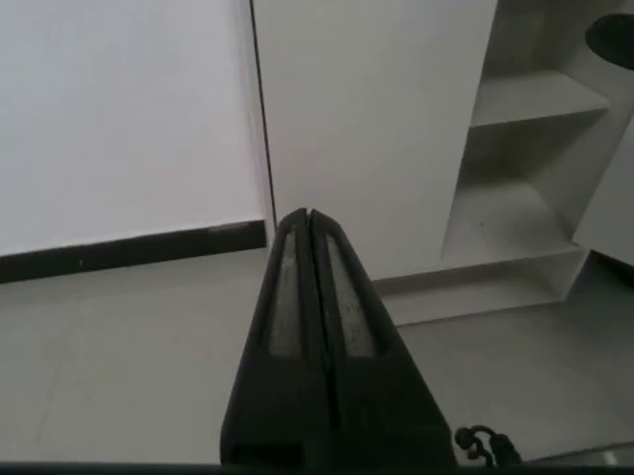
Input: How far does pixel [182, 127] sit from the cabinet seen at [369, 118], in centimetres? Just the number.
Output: 32.4
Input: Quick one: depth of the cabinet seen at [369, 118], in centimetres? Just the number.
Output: 44.2
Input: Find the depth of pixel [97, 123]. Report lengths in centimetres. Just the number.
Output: 60.6
